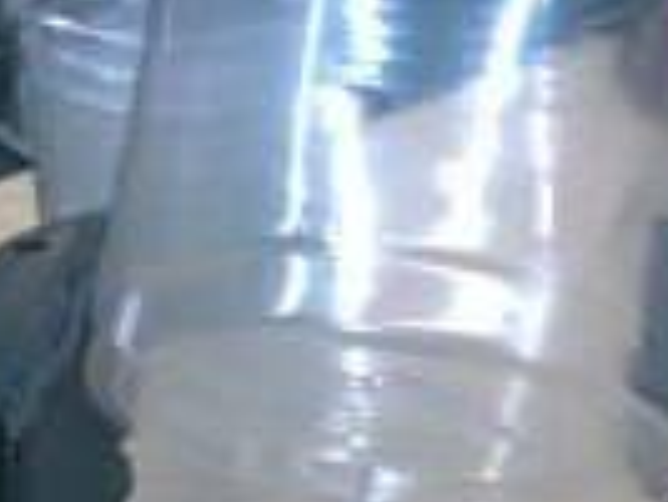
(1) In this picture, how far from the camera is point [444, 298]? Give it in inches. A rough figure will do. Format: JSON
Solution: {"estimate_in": 3}
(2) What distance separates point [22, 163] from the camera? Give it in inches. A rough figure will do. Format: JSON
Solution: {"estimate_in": 75}
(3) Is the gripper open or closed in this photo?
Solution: It cannot be determined clearly.
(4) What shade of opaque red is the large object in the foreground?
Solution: The large foreground object is not opaque red; it is see-through and colourless.
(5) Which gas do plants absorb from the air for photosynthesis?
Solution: Plants absorb carbon dioxide for photosynthesis.
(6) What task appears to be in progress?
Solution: The task appears to involve handling clear plastic cups.
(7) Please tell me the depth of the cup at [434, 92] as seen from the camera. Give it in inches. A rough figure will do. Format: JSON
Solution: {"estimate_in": 3}
